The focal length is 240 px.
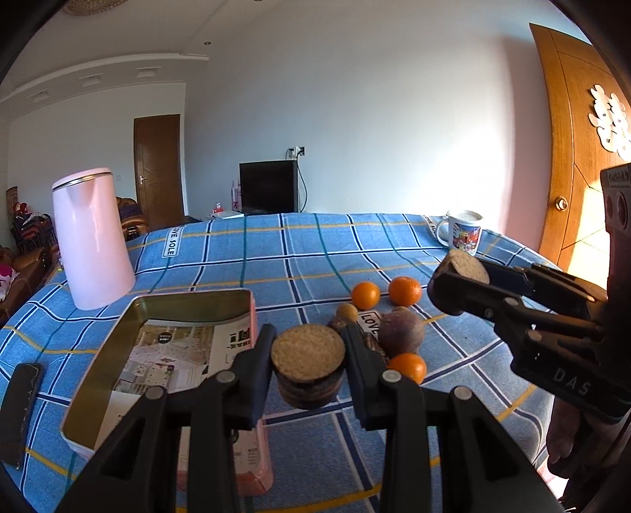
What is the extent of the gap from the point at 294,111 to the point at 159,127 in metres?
3.137

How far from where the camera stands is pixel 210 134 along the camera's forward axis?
2719mm

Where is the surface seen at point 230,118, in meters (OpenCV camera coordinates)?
(-0.913, -1.761, 2.297)

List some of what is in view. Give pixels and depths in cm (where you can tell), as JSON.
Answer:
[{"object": "blue checked cloth", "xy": [276, 257], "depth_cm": 44.7}, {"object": "blue checked tablecloth", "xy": [316, 253], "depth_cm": 46.6}, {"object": "printed mug", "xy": [463, 233], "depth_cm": 46.0}, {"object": "black television", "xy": [268, 188], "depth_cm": 186.0}, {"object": "pink kettle", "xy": [93, 241]}, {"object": "brown door", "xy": [158, 170], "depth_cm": 338.7}]

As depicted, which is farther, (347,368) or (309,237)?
(309,237)

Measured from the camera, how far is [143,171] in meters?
3.186

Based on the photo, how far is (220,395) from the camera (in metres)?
0.067

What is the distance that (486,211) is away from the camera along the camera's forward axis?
0.977 metres

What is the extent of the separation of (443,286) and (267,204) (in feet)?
6.374

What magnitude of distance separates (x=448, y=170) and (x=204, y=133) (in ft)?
10.556

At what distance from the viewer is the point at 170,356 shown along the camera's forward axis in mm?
212

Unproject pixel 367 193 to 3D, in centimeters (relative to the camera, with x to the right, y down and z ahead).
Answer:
(37.7, -49.4, 146.5)

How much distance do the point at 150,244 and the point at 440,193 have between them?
1.323 meters

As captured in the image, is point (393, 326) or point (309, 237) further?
point (309, 237)

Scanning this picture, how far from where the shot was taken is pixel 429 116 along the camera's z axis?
39.50 inches

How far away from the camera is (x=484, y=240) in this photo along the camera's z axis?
19.57 inches

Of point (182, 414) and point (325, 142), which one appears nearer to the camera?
point (182, 414)

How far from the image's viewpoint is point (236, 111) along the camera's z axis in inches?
86.20
